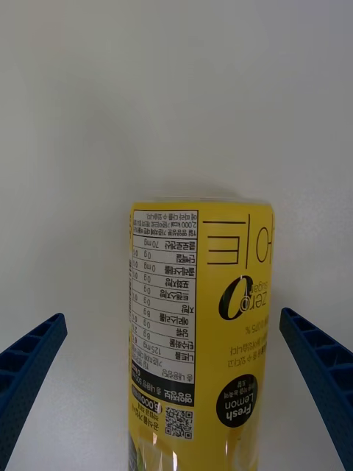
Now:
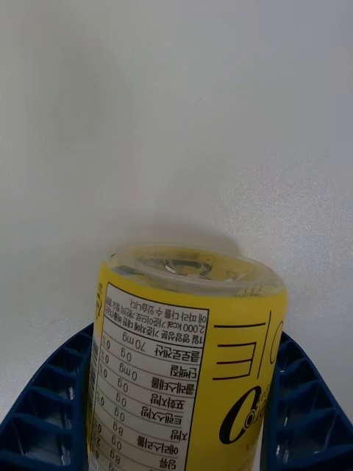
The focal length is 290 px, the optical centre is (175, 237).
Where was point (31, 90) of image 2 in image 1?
[91, 94]
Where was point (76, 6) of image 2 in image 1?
[124, 29]
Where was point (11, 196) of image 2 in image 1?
[76, 176]
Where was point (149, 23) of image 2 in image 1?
[179, 36]
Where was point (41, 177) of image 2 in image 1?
[99, 160]
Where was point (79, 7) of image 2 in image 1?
[126, 30]
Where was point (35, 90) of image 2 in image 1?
[93, 93]
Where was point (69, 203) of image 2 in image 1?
[121, 178]
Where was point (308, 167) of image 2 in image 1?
[311, 136]
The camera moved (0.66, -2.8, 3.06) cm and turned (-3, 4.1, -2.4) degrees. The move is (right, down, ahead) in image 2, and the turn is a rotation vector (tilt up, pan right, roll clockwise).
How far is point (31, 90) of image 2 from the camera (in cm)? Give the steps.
In image 1: (91, 94)
Lens distortion: small
With the camera's turn undone = (91, 94) rotated by (3, -4.1, 2.4) degrees = (72, 67)
Disparity in x = 72 - 31 = 41 px
Pixels from centre = 72 - 175 = -103 px
Depth = (focal length * move right - pixels from centre * move ahead) / disparity = (290 * 0.66 - (-103) * 3.06) / 41 = (191.4 - (-315.18)) / 41 = 506.58 / 41 = 12.4 cm
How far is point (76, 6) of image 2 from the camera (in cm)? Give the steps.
In image 1: (124, 29)
Lens distortion: small
With the camera's turn undone = (124, 29) rotated by (3, -4.1, 2.4) degrees = (109, -1)
Disparity in x = 109 - 76 = 33 px
Pixels from centre = 109 - 175 = -66 px
Depth = (focal length * move right - pixels from centre * move ahead) / disparity = (290 * 0.66 - (-66) * 3.06) / 33 = (191.4 - (-201.96)) / 33 = 393.36 / 33 = 11.9 cm
